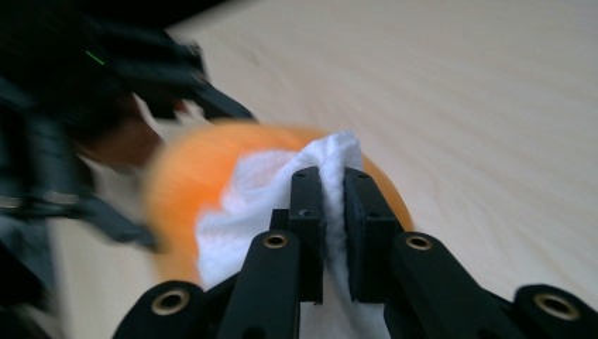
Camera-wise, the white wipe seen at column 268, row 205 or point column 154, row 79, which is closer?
The white wipe seen at column 268, row 205 is the nearer one.

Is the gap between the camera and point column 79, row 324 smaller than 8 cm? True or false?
False

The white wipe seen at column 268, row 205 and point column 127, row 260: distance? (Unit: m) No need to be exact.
Just about 0.19 m.

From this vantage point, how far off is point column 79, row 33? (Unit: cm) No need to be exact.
16 cm, roughly.

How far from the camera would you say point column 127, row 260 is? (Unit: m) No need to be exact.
Around 0.23 m.

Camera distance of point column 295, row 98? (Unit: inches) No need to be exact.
I'd estimate 13 in.

